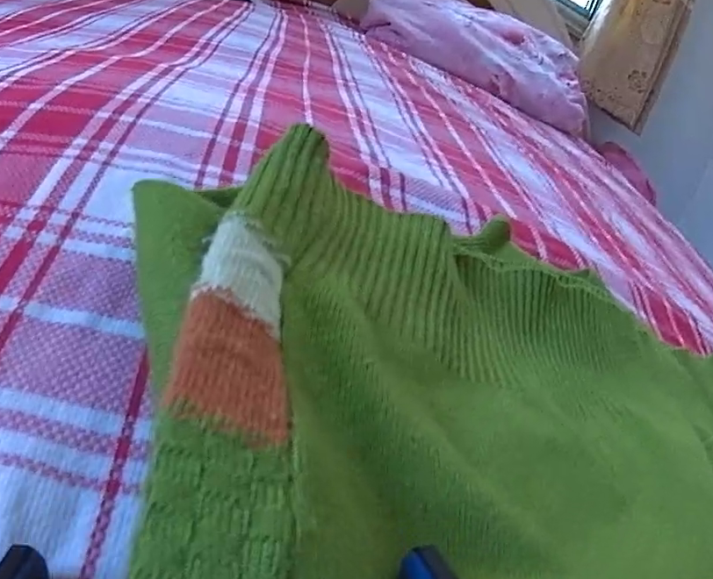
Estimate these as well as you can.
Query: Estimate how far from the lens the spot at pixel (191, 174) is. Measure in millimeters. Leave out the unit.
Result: 245
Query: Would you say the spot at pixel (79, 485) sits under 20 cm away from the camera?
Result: yep
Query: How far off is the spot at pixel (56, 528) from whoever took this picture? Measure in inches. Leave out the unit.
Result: 3.8
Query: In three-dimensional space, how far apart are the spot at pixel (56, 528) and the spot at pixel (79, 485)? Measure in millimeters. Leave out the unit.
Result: 13
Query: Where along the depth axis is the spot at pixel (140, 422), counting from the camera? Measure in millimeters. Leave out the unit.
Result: 128
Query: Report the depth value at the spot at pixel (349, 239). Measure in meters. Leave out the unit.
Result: 0.196
